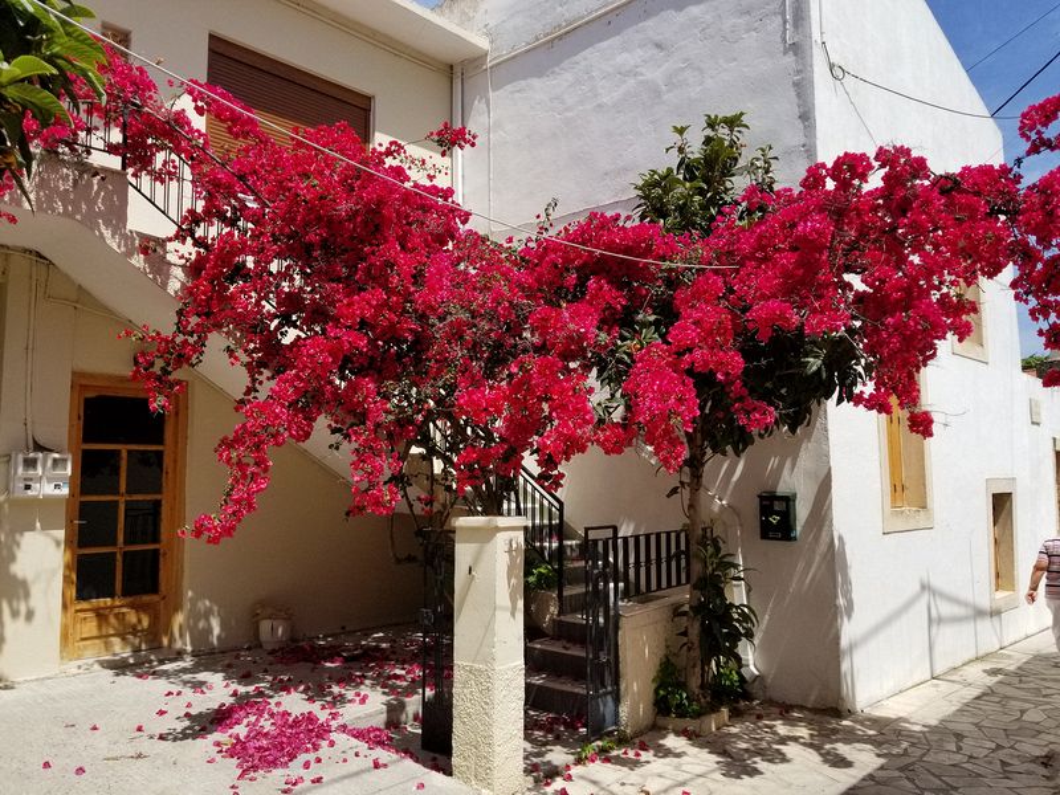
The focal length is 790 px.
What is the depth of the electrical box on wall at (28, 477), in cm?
598.0
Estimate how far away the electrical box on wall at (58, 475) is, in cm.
613.3
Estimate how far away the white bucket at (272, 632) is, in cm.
740.2
